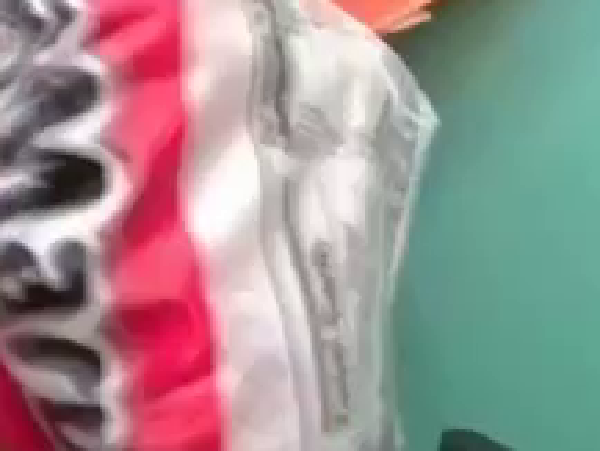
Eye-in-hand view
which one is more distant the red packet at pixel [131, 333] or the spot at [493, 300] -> the spot at [493, 300]
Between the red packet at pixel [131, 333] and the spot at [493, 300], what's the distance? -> about 9cm
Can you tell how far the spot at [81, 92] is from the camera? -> about 7cm
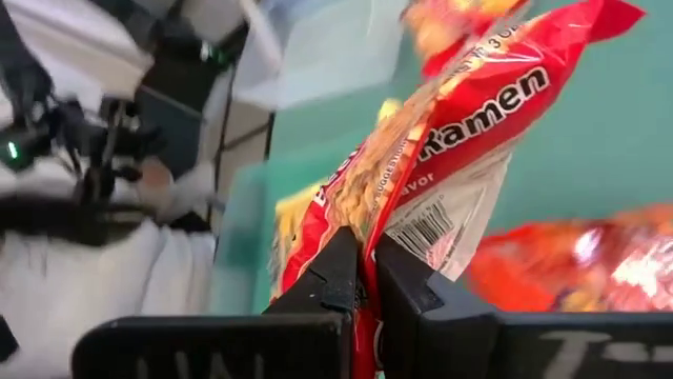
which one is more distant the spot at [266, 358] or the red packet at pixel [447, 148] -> the red packet at pixel [447, 148]
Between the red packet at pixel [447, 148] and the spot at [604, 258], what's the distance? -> about 16cm
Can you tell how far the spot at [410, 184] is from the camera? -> about 10cm
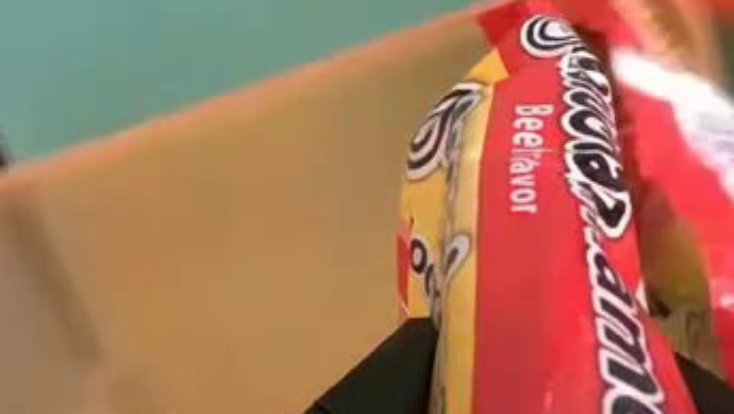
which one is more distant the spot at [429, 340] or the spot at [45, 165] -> the spot at [45, 165]
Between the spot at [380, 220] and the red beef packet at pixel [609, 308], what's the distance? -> about 17cm
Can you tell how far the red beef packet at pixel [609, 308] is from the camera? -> about 7cm
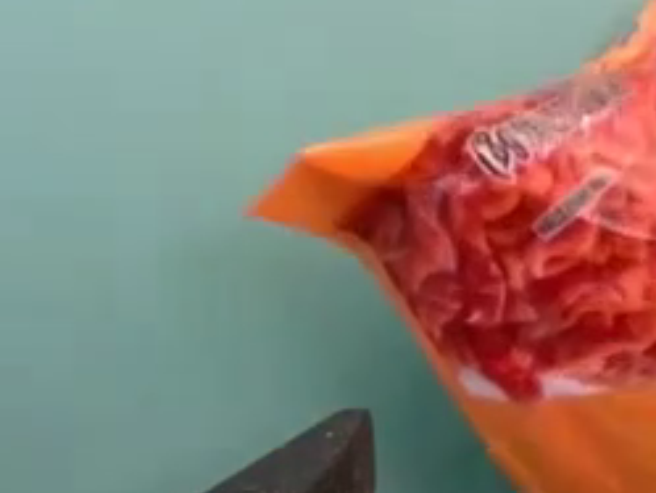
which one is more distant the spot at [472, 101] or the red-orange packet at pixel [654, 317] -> the spot at [472, 101]
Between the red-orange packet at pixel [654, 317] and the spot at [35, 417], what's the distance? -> about 8cm
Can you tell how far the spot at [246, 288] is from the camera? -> about 14cm
